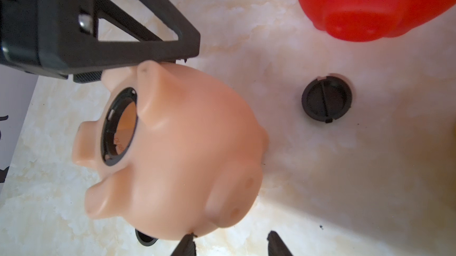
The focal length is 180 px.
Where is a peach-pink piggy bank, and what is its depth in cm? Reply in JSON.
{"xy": [189, 155], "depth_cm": 8.2}
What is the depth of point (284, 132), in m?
0.159
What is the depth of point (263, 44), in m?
0.180
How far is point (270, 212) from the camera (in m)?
0.153
